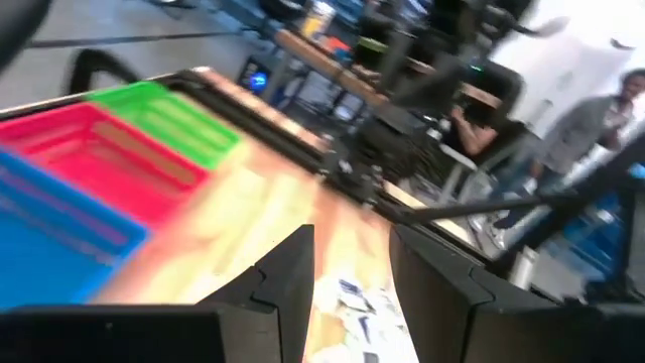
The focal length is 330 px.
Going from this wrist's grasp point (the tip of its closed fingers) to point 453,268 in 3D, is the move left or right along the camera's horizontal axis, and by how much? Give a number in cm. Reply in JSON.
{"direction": "right", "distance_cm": 1.9}

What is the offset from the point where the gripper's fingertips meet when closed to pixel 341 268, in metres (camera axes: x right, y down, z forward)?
(0.013, 0.097, 0.340)

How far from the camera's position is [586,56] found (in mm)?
3529

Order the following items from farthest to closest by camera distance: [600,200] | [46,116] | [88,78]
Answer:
[600,200]
[88,78]
[46,116]

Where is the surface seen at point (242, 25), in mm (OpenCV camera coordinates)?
(-1080, -2085, 4263)

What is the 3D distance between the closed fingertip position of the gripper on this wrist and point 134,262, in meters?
0.27

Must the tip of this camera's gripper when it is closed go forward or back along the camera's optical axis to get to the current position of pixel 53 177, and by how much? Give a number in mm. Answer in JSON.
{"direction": "forward", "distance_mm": 142}

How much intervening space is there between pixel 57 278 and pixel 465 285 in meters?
0.30

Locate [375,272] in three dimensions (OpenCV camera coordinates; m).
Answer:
(0.075, 0.131, 0.484)

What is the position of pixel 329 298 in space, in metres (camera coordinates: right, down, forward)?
(0.005, 0.137, 0.391)

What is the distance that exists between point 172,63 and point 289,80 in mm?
989

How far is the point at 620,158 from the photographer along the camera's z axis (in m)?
0.53

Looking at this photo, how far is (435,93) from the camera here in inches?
13.20

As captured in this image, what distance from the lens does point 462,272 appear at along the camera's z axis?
71mm

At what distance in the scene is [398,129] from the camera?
0.57 meters

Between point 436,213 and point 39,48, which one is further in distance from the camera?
point 39,48

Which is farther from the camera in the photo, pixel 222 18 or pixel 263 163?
pixel 222 18

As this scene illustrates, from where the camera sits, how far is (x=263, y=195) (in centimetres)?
48.6

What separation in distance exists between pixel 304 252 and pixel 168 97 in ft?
1.48

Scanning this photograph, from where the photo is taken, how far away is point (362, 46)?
392mm

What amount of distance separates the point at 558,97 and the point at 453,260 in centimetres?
462.2

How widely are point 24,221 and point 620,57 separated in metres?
4.89

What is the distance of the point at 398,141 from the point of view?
57.6cm

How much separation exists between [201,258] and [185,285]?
0.123ft

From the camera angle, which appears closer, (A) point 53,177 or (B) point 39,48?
(A) point 53,177

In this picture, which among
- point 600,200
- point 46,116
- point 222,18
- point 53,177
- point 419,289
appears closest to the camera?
point 419,289

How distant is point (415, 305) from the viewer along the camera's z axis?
8.4cm
